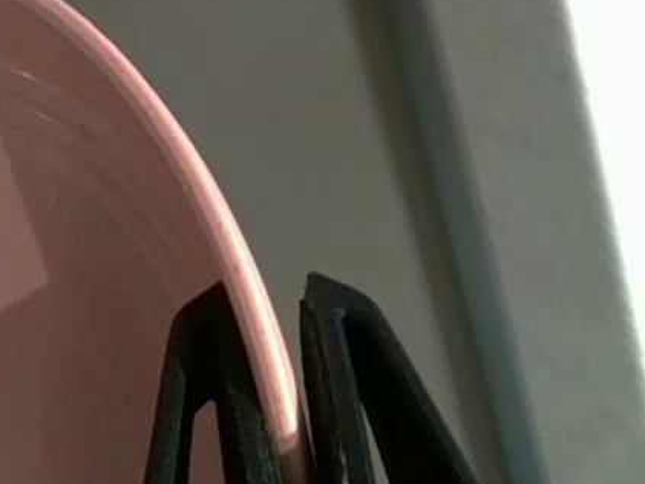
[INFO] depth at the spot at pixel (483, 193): 31.3 cm.
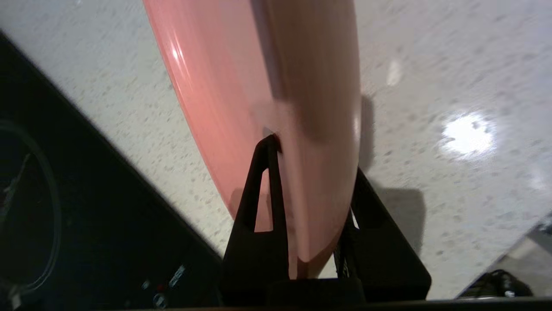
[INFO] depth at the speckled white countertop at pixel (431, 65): 14.3 cm.
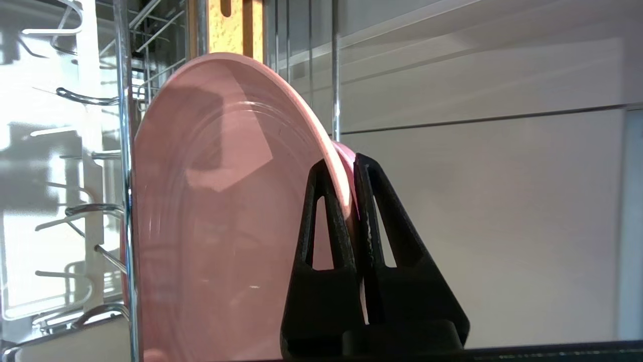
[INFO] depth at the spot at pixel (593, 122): 26.4 cm.
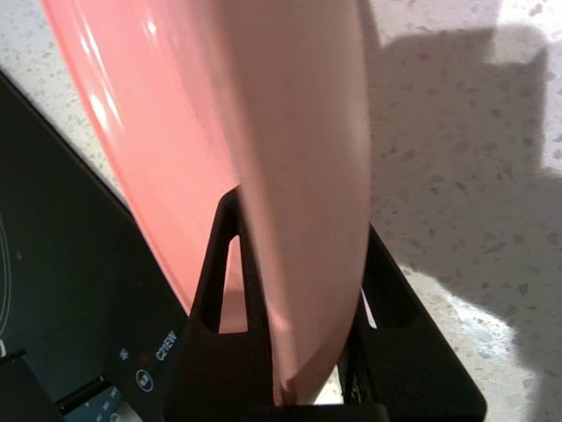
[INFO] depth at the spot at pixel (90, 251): 26.3 cm.
